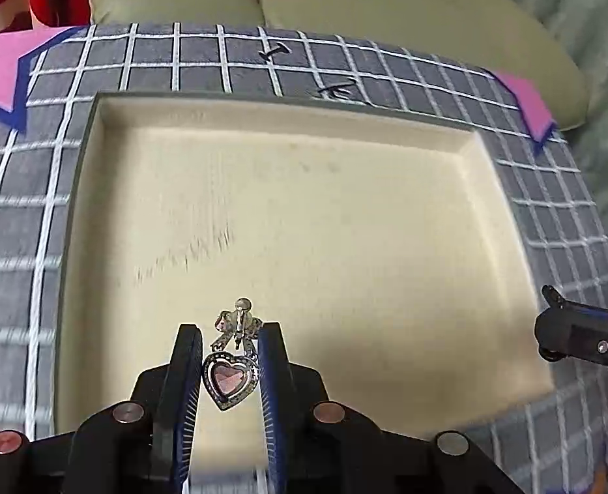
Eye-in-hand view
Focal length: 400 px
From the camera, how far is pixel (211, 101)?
24 centimetres
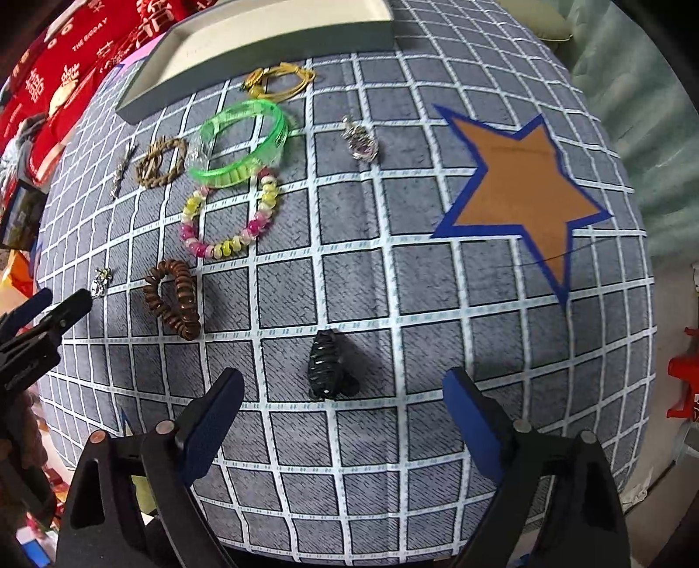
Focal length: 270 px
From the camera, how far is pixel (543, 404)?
12 centimetres
